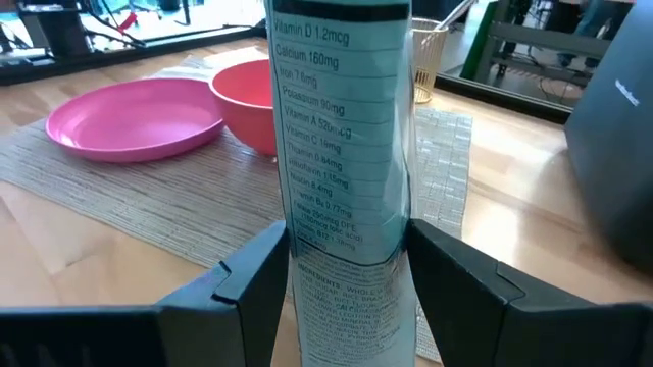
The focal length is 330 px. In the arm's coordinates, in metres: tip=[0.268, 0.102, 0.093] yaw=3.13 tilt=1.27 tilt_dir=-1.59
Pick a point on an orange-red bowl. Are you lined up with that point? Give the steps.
Orange-red bowl: pixel (241, 85)
Spot straight below the gripper: (357, 240)
Offset right in the image ≈ -0.102 m
Offset up in the image ≈ 0.283 m
Image right, in the arm's axes = (cos(yaw), sin(yaw)) = (cos(3.13), sin(3.13)) = (-1.000, 0.012)
Image up, in the arm's axes = (-sin(yaw), cos(yaw)) = (-0.012, -1.000)
Move = offset right × image right + offset up × image up = -0.102 × (-1.000, 0.012) + 0.283 × (-0.012, -1.000) = (0.099, -0.284) m
New position = tip + move = (0.268, 0.102) + (0.099, -0.284) = (0.367, -0.182) m
Distance to move = √(0.099² + (-0.284)²) = 0.301 m
Lined up (within 0.02 m)? 0.301 ≥ 0.02, so no
